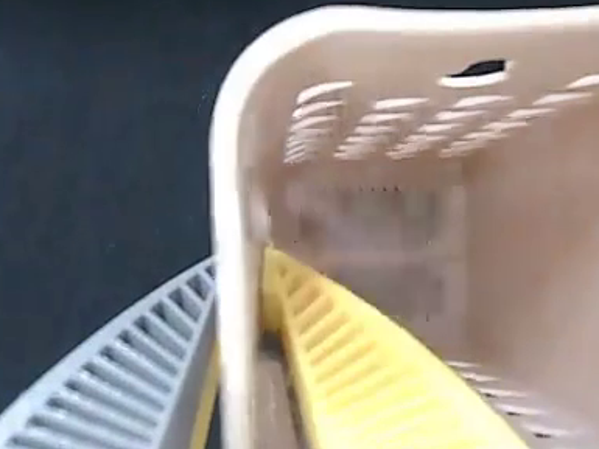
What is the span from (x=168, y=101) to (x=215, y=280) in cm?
14.3

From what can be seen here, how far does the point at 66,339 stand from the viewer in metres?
0.24

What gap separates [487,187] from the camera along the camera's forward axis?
0.768 ft

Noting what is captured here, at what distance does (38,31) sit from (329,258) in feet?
0.43

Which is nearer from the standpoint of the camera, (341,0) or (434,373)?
(434,373)

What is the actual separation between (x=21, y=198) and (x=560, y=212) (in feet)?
0.56

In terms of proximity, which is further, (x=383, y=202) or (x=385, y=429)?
(x=383, y=202)

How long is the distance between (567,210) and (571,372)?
0.135ft

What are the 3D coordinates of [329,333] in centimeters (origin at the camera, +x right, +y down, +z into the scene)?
(0.4, 1.6, 10.6)

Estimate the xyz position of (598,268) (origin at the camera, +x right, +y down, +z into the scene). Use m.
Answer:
(0.073, 0.010, 0.177)

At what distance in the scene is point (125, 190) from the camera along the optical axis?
243 mm

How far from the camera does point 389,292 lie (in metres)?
0.25

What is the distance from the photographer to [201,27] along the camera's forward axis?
0.834 ft

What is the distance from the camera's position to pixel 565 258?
0.19 meters

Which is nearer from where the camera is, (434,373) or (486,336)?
(434,373)

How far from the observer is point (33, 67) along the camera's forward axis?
246 millimetres

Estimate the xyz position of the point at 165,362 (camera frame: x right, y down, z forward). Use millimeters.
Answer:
(-18, 19, 99)

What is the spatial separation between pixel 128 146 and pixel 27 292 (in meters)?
0.06

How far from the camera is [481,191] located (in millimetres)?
240

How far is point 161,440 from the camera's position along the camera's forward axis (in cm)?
8.7
